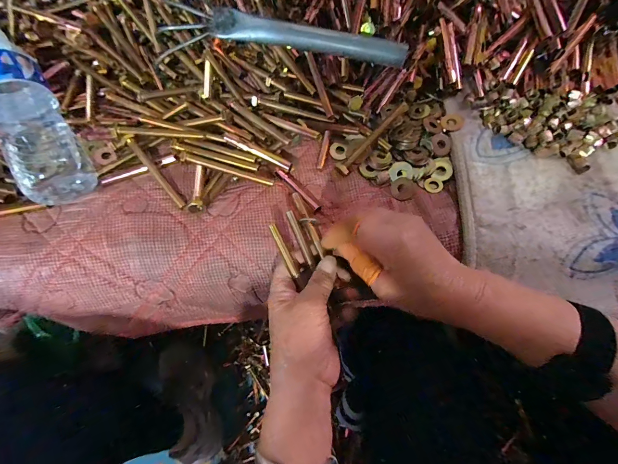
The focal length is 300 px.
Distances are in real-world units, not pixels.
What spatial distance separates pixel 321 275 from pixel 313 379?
0.270 ft

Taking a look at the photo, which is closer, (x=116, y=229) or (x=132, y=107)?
(x=116, y=229)

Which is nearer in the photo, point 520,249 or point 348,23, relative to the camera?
point 520,249

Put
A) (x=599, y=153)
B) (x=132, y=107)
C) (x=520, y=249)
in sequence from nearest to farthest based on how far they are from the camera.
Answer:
(x=520, y=249) → (x=599, y=153) → (x=132, y=107)

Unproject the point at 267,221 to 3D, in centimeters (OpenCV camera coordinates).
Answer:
(-4.4, -1.2, 31.2)

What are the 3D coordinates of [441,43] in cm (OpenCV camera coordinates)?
(15.8, -22.6, 34.7)

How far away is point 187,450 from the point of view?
0.59 meters

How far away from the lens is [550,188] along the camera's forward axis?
0.972 feet

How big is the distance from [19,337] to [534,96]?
0.83 m

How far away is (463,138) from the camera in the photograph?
1.086 ft

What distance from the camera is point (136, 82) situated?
1.247ft

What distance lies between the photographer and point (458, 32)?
0.36m

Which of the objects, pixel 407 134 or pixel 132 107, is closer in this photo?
pixel 407 134

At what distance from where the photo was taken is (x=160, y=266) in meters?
0.32

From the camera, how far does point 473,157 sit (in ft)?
1.05

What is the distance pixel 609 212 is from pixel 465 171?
140 mm

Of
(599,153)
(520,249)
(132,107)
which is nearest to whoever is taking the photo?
(520,249)

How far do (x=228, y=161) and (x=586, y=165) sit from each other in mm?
381

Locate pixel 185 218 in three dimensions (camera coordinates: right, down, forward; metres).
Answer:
(-0.133, -0.015, 0.323)

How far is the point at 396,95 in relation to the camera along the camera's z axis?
1.141ft

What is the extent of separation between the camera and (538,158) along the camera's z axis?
31.4 cm

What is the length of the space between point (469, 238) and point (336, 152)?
170 mm

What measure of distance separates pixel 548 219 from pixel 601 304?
92 millimetres
